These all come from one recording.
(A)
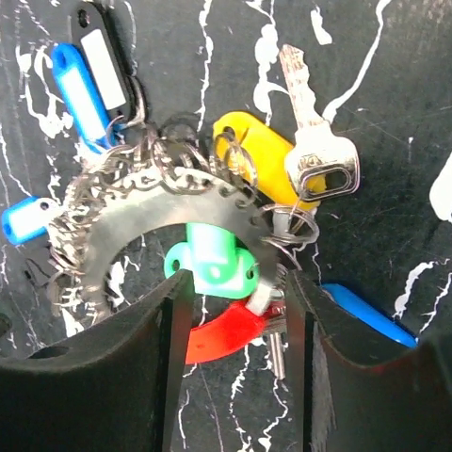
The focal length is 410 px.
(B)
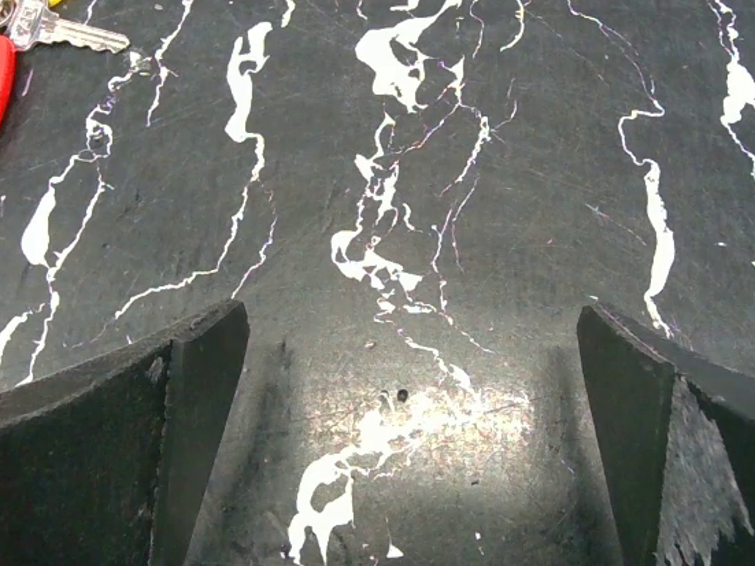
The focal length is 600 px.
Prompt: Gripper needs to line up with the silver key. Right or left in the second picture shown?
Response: left

